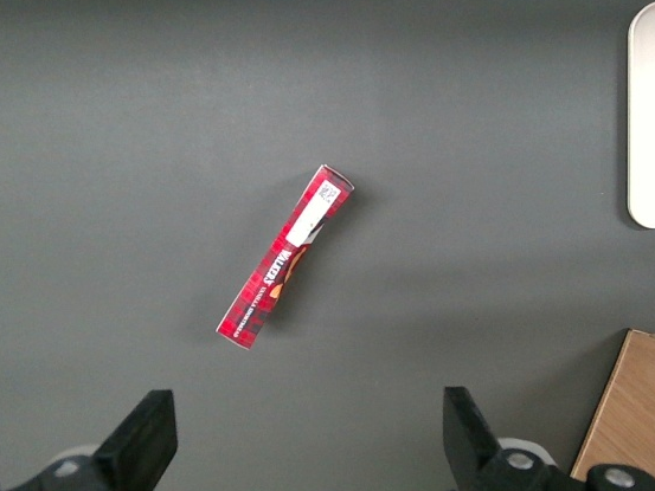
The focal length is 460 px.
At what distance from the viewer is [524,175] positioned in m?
0.55

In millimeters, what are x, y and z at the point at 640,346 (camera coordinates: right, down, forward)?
(384, 124, 551)

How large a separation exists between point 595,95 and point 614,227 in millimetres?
165

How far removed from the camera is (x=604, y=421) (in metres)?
0.57

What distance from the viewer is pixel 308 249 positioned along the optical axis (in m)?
0.56

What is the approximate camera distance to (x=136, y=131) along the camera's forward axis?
55.2cm

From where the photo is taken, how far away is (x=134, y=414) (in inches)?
4.83

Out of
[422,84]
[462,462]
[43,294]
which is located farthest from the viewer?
[43,294]

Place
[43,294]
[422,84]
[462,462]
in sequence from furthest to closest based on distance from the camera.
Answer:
1. [43,294]
2. [422,84]
3. [462,462]

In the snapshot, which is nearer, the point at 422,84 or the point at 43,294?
the point at 422,84

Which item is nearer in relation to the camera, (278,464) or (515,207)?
(515,207)

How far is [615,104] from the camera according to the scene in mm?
542

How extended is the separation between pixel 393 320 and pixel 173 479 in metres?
0.38

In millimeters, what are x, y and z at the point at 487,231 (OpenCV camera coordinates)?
(199, -18, 565)

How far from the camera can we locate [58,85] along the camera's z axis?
545 millimetres

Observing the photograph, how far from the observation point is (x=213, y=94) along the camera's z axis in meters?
0.54

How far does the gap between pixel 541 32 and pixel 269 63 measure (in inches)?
12.65

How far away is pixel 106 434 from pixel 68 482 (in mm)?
625

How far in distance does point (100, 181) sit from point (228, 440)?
369mm

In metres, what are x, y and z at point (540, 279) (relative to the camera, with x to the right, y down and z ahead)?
(0.270, 0.044, 0.574)

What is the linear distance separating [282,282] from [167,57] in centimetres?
29.5

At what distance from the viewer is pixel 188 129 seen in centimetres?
55.0

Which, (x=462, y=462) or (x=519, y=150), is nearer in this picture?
(x=462, y=462)
